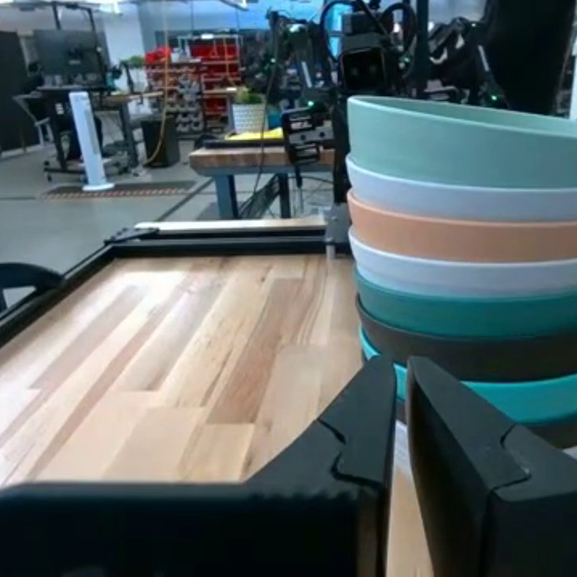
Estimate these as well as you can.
Depth aside, aligning with the mint green bowl at (447, 143) needs a move of 2 cm to the right and 4 cm up.
To be level with the mint green bowl at (447, 143), the gripper must still advance 11 cm.
Straight-line range from the fingertips to the white bowl at (405, 196): 12 cm.
